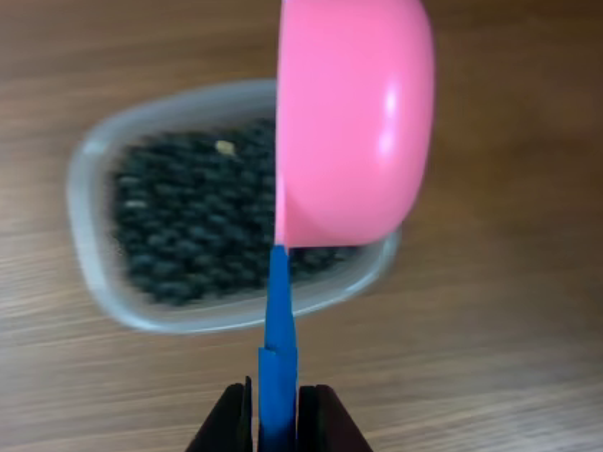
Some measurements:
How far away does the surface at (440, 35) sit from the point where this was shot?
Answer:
32.6 centimeters
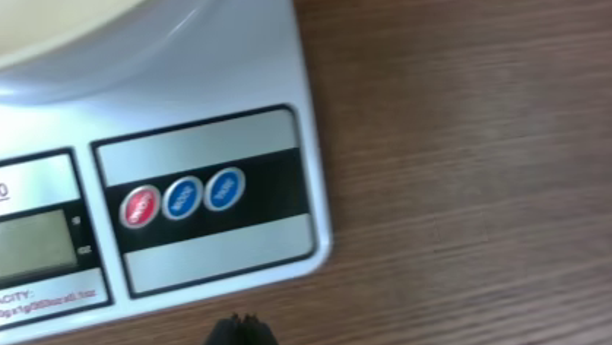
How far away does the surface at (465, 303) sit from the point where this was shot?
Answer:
20.8 centimeters
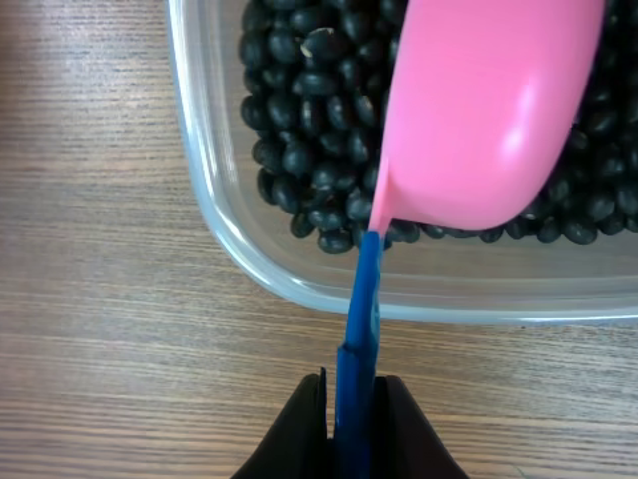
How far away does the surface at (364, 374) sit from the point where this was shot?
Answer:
7.9 centimeters
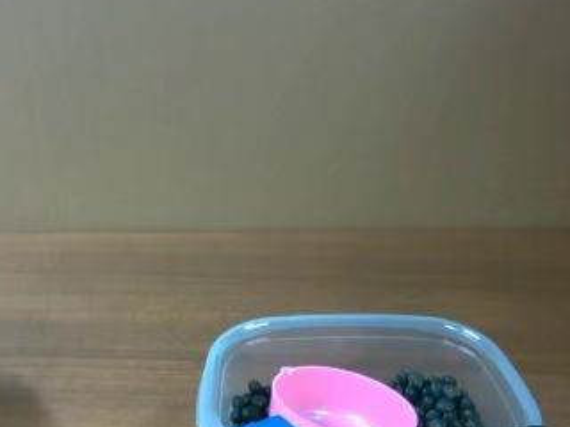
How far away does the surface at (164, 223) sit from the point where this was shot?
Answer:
63.7 centimeters
